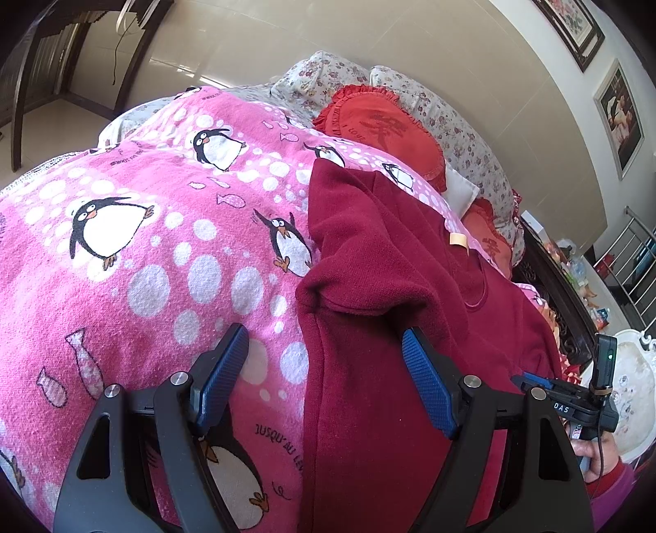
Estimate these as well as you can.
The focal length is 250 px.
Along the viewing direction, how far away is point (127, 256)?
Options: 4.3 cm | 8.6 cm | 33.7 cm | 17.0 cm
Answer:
8.6 cm
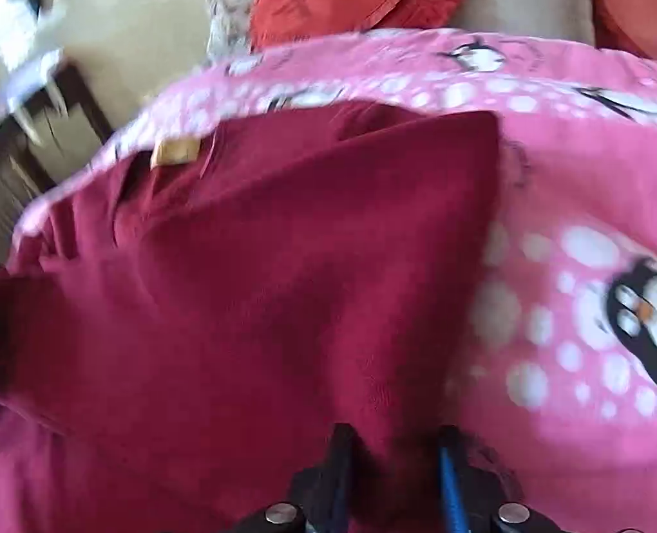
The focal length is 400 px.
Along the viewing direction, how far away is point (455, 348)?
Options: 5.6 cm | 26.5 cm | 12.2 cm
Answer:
12.2 cm
